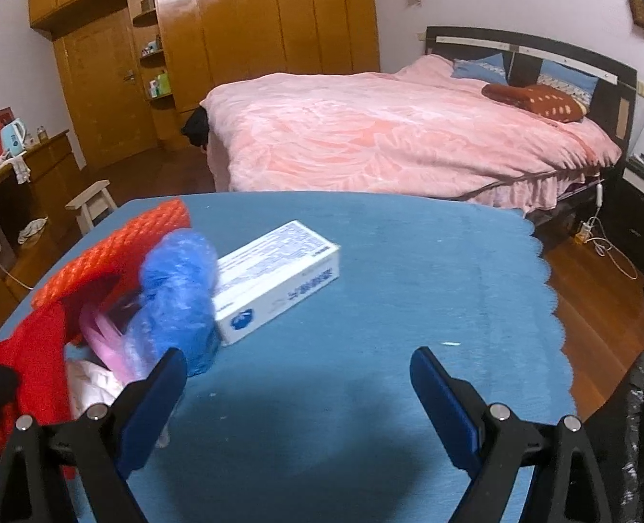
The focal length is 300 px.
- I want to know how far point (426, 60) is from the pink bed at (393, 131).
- 2.020 m
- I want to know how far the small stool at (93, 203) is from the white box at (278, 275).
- 1.788 m
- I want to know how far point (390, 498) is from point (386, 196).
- 0.309 m
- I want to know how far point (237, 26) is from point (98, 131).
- 1.926 m
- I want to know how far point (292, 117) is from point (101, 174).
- 3.108 m
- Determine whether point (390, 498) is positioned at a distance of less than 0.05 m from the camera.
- no
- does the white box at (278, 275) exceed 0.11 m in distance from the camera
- yes
